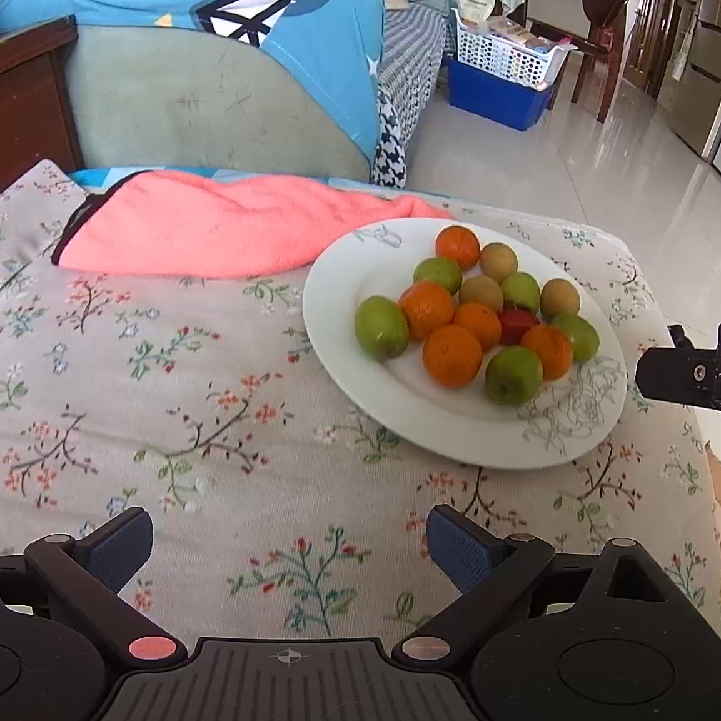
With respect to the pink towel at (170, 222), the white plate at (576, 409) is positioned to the right in the frame.
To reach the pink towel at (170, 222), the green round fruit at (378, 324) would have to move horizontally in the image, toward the left.
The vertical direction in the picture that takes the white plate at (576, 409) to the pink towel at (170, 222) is up.
